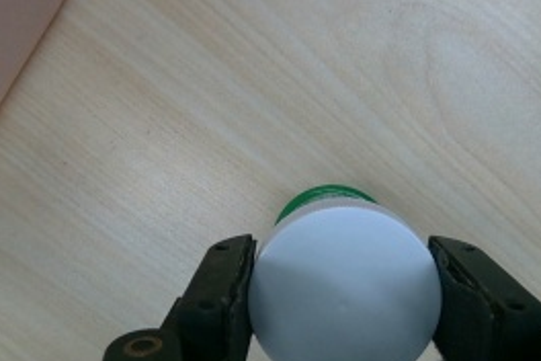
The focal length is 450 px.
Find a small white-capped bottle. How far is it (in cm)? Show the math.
Pixel: (345, 300)
Edges: (265, 244), (422, 348)
Size in pixels = sqrt((422 - 265)^2 + (348 - 244)^2) = 188 px
True size ≈ 3.7 cm
Depth = focal length * true size / size in pixels = 450 * 3.7 / 188 = 8.9 cm
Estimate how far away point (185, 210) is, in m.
0.157
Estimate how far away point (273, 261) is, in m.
0.085
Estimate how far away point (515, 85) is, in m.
0.147
